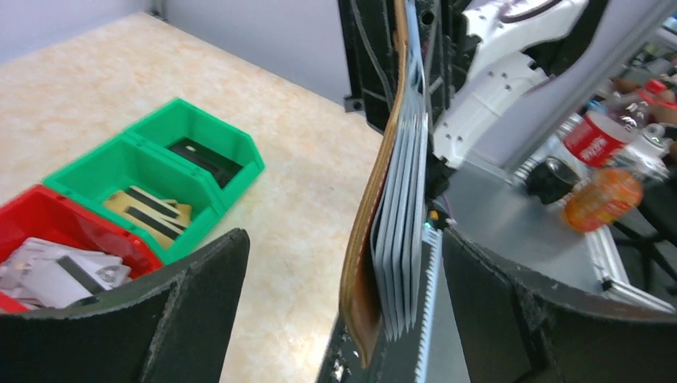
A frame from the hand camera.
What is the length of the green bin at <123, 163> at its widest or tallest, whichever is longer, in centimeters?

18.5cm

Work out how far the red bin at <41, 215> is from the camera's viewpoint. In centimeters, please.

41.3cm

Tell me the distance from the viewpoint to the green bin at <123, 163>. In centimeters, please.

50.5cm

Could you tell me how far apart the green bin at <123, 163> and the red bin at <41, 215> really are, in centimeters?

12.2cm

